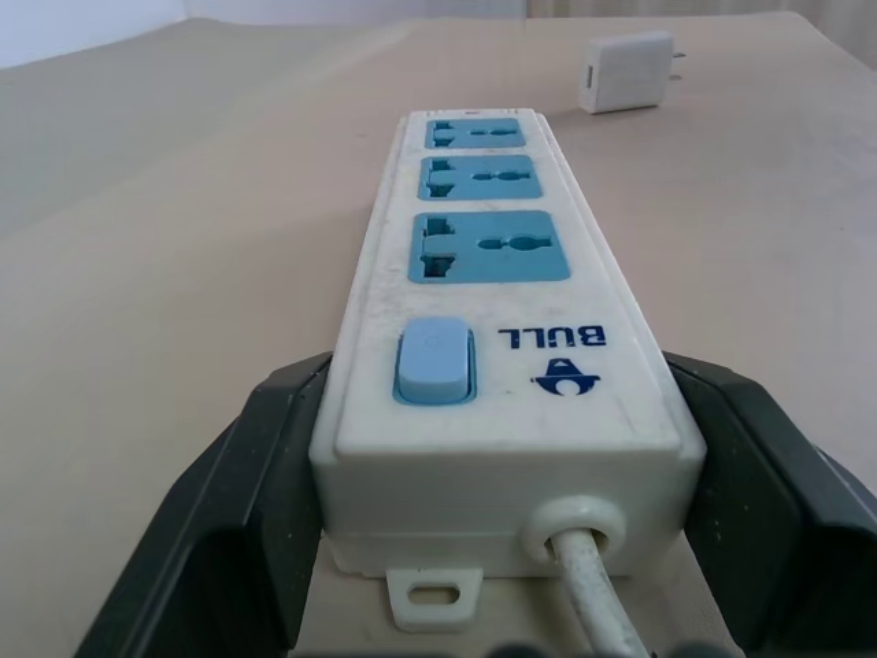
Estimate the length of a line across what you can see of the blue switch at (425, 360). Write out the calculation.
Physical size ≈ 1.2 cm
Edge pixels: (398, 360), (473, 360)
Size in the image = 473 - 398 = 75 px
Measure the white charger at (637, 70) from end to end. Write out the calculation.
Physical size ≈ 4.8 cm
Edge pixels: (579, 78), (670, 66)
Size in the image = √((670 - 579)² + (78 - 66)²) = 92 px
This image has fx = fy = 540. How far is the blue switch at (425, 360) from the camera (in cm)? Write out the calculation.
Depth = focal length × physical size / size in the image = 540 × 1.2 / 75 = 8.6 cm
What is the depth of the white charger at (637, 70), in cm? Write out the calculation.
Depth = focal length × physical size / size in the image = 540 × 4.8 / 92 = 28.2 cm
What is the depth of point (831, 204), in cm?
21.1
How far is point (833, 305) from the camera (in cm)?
15.9
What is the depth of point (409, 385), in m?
0.080
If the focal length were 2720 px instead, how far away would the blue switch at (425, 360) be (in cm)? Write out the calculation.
Depth = focal length × physical size / size in the image = 2720 × 1.2 / 75 = 43.5 cm
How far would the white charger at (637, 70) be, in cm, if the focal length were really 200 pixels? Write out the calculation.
Depth = focal length × physical size / size in the image = 200 × 4.8 / 92 = 10.4 cm
